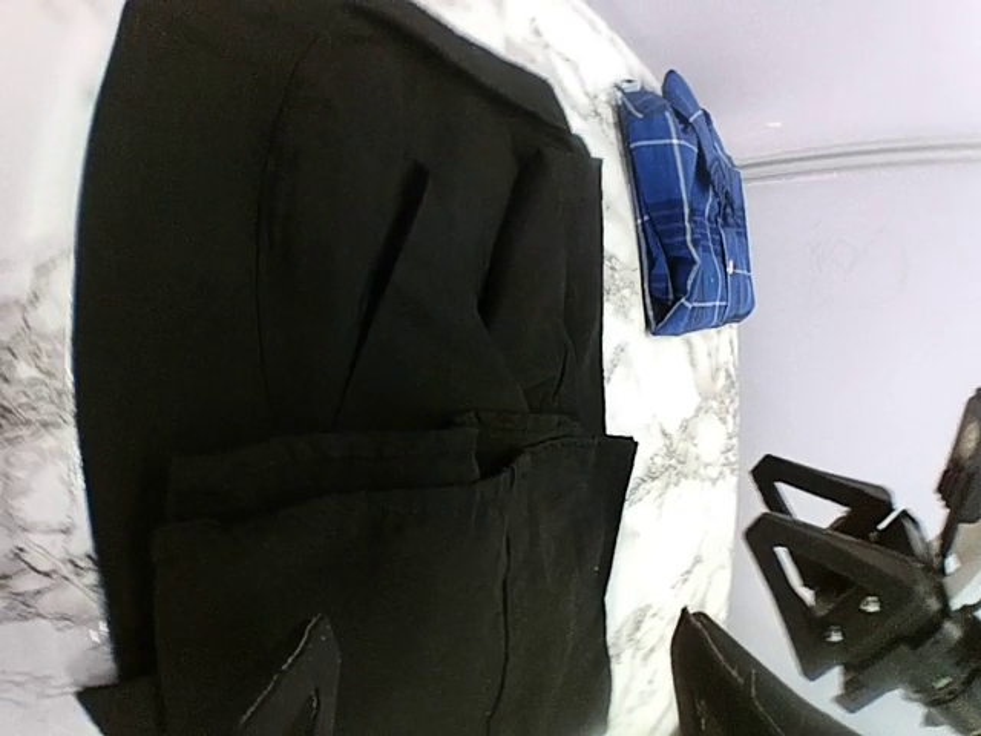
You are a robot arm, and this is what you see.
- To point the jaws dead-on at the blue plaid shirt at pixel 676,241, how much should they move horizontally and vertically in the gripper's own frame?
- 12.5 cm right, then 3.1 cm up
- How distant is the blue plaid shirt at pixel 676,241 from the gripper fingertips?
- 32.2 cm
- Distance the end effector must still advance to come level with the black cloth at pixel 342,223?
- 9.5 cm
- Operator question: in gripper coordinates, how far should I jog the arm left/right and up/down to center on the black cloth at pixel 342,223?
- 5.0 cm left, then 6.8 cm up
